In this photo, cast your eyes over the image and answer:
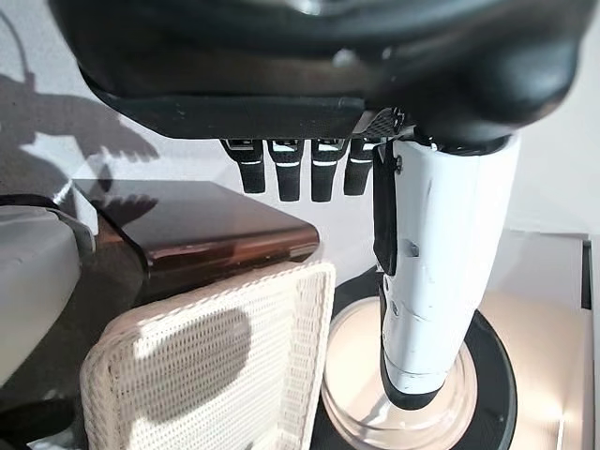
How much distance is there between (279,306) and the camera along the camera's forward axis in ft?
1.553

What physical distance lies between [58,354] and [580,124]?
158.5 cm

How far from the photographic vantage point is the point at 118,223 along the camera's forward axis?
37.1 centimetres

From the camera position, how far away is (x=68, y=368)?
0.520 meters

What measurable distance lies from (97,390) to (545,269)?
1254mm

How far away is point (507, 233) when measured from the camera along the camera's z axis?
1282 millimetres

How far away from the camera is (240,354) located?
1.447 feet

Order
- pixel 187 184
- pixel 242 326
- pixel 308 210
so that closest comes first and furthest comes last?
pixel 242 326 → pixel 187 184 → pixel 308 210

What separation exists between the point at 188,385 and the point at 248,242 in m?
0.198

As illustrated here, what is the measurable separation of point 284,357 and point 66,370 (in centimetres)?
37.5

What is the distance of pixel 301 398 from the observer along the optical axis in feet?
1.701

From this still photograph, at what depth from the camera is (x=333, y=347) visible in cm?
62.5

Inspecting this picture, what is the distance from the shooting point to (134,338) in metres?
0.266

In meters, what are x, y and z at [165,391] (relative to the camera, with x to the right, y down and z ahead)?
(-0.171, 0.207, 0.368)

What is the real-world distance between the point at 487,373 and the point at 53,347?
72.5cm

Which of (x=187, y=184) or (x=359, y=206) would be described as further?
(x=359, y=206)

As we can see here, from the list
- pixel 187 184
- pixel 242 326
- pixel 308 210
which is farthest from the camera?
pixel 308 210

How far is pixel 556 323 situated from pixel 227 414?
2.877 ft

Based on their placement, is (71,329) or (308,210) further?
(308,210)

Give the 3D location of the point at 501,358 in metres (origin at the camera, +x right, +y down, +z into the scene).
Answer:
(0.330, 0.234, 0.512)

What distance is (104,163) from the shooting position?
0.549 meters

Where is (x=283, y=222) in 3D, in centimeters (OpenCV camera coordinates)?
(-3.8, 0.4, 49.6)

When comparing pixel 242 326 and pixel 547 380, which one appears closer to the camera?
pixel 242 326
